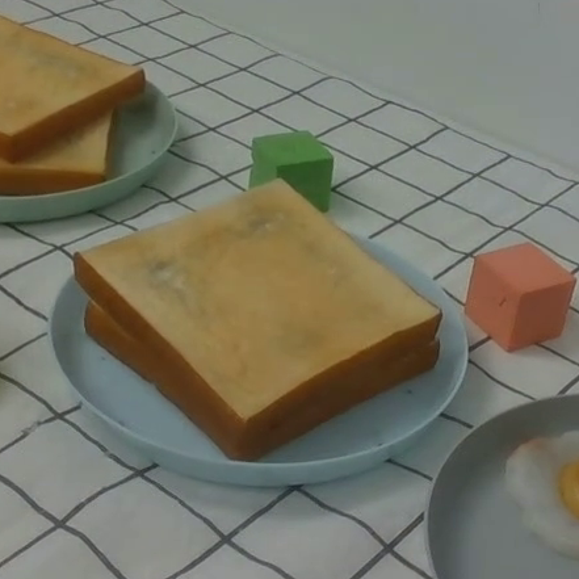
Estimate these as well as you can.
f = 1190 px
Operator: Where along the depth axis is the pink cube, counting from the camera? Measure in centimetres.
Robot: 55.4
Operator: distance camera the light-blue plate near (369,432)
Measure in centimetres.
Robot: 50.5
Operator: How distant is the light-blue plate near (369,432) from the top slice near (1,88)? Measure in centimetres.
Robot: 30.9
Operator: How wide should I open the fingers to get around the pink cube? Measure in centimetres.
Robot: 4.9
